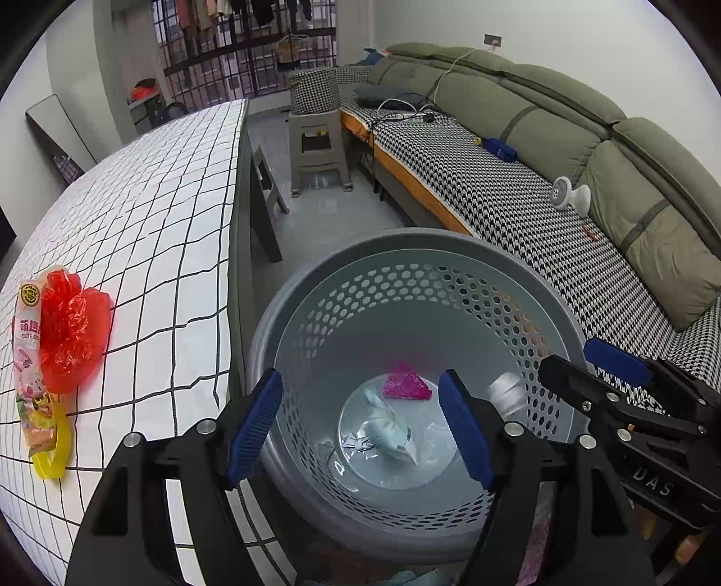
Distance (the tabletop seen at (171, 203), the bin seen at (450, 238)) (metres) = 0.32
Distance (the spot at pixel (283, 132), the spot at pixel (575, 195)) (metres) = 2.56
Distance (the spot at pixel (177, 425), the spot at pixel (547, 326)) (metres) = 0.29
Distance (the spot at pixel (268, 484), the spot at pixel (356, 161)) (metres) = 1.87
